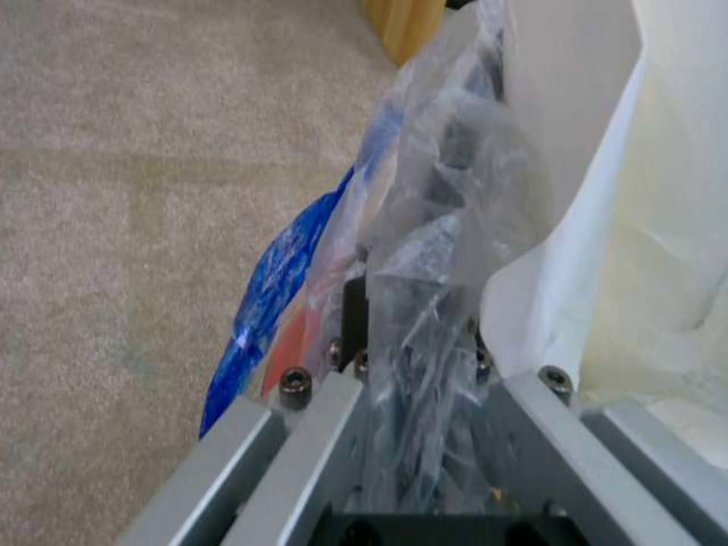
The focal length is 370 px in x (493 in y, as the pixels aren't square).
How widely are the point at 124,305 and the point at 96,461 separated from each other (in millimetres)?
120

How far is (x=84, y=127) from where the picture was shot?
1.572ft

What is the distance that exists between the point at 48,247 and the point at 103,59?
0.289 metres

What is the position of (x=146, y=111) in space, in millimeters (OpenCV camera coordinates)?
(-310, -172, 533)

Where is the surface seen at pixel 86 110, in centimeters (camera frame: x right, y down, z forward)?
(-36.9, -16.1, 49.5)

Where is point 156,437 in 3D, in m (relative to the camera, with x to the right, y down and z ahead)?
(-0.184, 0.113, 0.332)

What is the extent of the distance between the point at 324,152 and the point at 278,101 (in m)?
0.116

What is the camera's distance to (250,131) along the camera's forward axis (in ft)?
1.944

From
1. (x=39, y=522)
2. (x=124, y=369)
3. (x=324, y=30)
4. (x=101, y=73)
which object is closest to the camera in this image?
(x=39, y=522)

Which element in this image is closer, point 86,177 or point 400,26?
point 86,177

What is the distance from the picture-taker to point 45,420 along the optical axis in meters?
0.309

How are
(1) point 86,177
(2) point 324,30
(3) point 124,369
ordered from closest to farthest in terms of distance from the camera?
(3) point 124,369 → (1) point 86,177 → (2) point 324,30

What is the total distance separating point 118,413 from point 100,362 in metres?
0.045

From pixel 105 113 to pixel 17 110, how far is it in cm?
8.9

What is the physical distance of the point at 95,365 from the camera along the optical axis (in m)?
0.344

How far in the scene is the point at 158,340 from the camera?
37.5cm

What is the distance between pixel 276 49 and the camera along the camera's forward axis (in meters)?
0.752

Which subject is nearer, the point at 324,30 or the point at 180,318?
the point at 180,318

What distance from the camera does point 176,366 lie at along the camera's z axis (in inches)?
14.48

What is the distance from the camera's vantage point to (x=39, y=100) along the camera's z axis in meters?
0.477

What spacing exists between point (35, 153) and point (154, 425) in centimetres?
30.3

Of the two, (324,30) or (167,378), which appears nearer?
(167,378)

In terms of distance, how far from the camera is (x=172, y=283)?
1.352ft
